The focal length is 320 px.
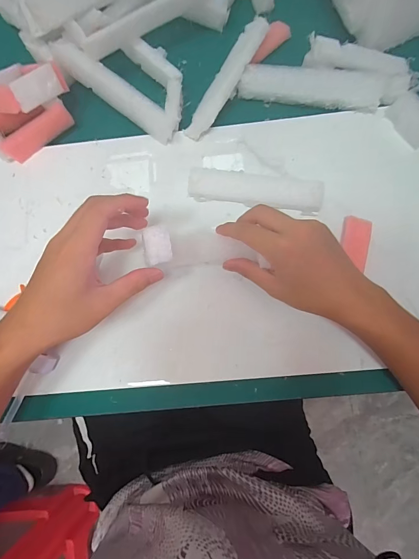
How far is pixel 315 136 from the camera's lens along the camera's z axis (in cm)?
38.6

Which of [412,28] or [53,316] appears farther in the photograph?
[412,28]

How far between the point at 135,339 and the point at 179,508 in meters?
0.183

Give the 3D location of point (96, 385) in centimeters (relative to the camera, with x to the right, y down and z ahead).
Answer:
(-12.3, 11.5, 35.1)

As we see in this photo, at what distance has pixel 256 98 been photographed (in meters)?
0.404

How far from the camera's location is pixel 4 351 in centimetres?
24.7

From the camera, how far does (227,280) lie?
359 millimetres

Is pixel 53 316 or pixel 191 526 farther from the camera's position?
pixel 191 526

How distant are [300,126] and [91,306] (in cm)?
31.7

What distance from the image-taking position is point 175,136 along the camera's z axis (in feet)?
1.298

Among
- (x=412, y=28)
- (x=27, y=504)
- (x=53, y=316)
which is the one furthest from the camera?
(x=27, y=504)

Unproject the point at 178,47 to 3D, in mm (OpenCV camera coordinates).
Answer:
(-42, -307, 428)

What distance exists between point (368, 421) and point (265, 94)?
103.7cm

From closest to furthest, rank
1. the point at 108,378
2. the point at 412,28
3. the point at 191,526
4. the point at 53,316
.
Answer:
the point at 53,316
the point at 191,526
the point at 108,378
the point at 412,28

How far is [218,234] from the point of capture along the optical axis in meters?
0.335

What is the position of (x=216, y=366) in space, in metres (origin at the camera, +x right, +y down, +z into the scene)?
(0.008, 0.094, 0.347)

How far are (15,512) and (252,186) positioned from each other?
1.091 meters

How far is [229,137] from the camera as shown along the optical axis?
39.3 centimetres

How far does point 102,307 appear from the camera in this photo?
27.0cm

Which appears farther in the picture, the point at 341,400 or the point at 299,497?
the point at 341,400

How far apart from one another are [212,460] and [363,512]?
0.854 metres

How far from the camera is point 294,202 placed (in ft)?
1.160

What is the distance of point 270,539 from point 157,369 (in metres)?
0.193
